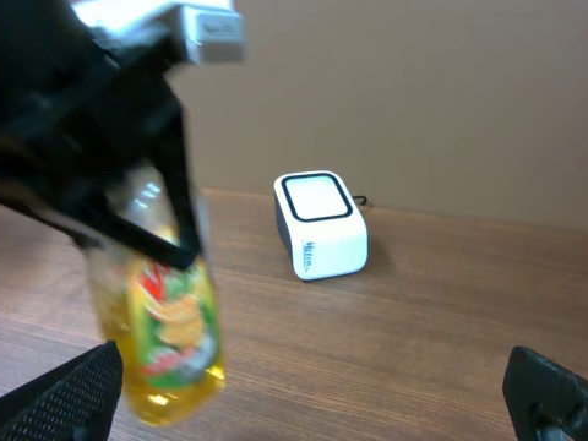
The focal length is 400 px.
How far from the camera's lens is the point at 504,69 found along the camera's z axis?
1.612ft

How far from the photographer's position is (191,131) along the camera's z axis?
680 mm

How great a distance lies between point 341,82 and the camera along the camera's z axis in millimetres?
565

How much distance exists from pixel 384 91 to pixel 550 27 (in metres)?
0.21

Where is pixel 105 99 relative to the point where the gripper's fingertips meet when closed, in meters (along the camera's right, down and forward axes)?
(-0.072, -0.078, 0.050)

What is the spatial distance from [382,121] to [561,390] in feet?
1.75

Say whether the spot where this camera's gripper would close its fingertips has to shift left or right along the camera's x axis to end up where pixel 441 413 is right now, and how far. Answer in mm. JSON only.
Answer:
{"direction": "right", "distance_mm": 107}

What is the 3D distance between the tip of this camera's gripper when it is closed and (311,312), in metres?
0.31

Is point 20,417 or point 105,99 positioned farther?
point 105,99

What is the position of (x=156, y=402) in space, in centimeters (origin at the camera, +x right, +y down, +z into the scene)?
(-7.0, 9.2, 20.4)

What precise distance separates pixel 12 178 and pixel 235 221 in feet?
1.50

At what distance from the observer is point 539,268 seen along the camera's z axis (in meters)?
0.47

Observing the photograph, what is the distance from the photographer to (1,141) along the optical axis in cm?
13.2

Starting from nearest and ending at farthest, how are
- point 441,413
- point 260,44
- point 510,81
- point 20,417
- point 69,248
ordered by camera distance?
point 20,417 → point 441,413 → point 510,81 → point 69,248 → point 260,44

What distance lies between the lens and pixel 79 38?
144 millimetres

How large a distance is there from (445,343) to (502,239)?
24.5cm

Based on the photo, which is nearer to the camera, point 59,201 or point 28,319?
point 59,201

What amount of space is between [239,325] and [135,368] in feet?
0.63

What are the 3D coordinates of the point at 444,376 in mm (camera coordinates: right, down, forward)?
(125, 130, 324)

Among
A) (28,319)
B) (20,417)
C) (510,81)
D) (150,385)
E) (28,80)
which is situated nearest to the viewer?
(20,417)

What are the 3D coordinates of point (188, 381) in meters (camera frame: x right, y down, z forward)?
(-0.055, 0.084, 0.209)

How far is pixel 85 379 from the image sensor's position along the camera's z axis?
82 mm

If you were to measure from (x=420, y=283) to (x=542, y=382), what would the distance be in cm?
38.0

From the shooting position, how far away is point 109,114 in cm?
14.7

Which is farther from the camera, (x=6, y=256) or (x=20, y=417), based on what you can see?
(x=6, y=256)

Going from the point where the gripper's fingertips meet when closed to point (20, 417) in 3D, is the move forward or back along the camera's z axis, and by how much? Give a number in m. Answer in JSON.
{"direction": "back", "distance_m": 0.029}

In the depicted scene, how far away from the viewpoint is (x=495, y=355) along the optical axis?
0.34 metres
